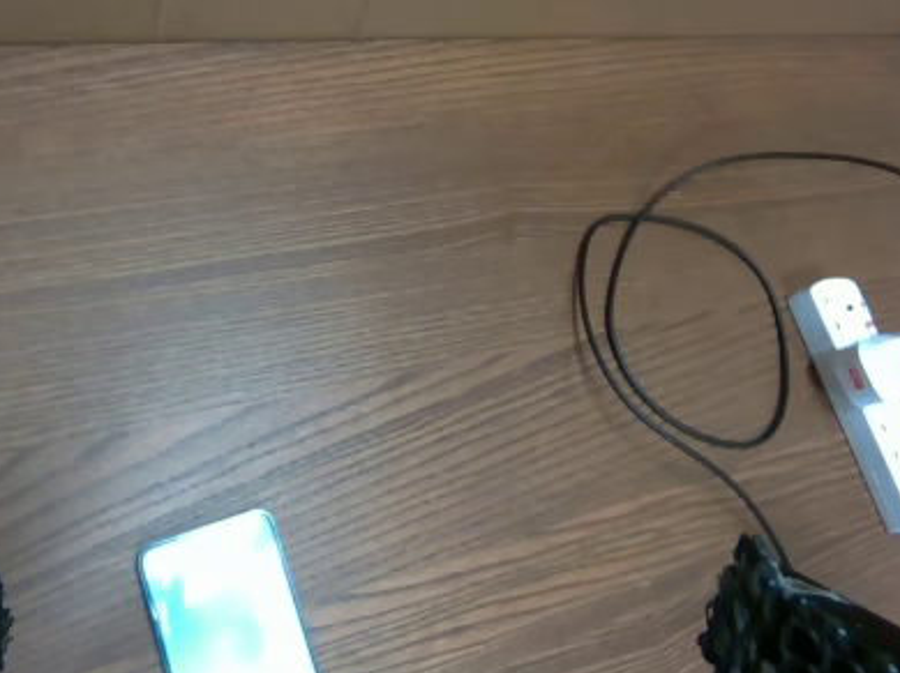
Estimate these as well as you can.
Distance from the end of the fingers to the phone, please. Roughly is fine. About 13 inches.
